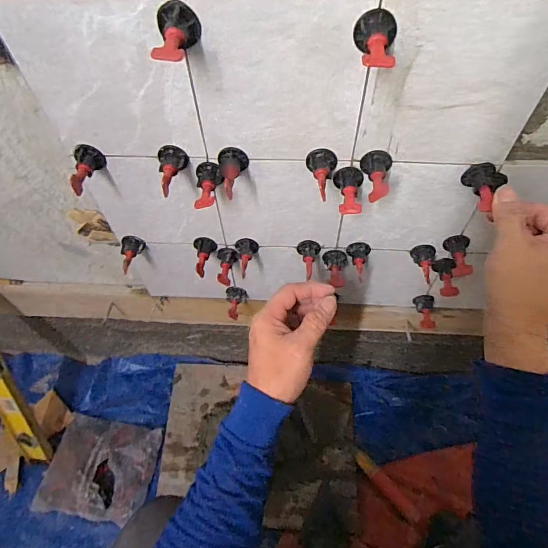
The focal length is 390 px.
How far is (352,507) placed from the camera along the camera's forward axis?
2.681 feet

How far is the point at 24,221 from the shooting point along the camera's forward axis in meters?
0.57

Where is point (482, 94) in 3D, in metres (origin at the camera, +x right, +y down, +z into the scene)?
(0.179, -0.154, 0.336)

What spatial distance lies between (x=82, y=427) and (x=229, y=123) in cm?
82.9

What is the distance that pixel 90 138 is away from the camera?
0.40m

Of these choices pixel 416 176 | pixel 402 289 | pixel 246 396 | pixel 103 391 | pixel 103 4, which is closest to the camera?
pixel 103 4

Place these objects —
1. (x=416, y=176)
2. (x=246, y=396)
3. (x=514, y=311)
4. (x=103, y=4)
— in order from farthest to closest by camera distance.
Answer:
1. (x=416, y=176)
2. (x=246, y=396)
3. (x=514, y=311)
4. (x=103, y=4)

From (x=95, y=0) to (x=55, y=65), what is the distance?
7.7cm

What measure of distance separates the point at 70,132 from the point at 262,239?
250mm

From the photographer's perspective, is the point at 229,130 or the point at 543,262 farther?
the point at 229,130

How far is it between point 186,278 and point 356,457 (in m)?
0.56

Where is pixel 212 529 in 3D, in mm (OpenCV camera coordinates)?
(-54, 225, 344)

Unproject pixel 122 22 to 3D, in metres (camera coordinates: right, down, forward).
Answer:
(-0.117, -0.193, 0.300)

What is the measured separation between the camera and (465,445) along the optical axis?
0.82 metres

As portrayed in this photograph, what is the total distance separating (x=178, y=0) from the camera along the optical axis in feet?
0.94

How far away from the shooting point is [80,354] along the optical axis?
999 millimetres

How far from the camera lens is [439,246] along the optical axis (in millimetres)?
515

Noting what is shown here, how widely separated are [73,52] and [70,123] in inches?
3.25

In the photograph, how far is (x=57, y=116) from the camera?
1.280 feet

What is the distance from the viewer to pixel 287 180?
1.428ft

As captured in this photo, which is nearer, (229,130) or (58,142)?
(229,130)

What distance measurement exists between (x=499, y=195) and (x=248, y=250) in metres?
0.30

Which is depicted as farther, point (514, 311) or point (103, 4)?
point (514, 311)
